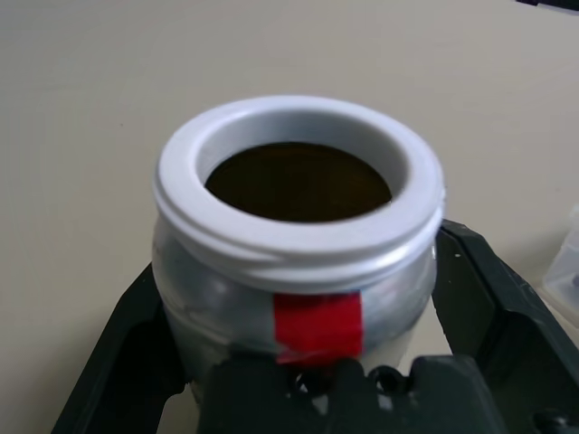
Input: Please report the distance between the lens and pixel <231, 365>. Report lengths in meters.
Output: roughly 0.063 m
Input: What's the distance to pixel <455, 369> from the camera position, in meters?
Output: roughly 0.061 m
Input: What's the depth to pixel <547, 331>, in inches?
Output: roughly 2.7 in
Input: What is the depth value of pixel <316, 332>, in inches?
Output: roughly 2.5 in
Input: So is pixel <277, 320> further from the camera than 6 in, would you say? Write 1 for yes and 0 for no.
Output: 0
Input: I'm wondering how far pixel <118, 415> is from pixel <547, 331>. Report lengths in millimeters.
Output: roughly 86 mm
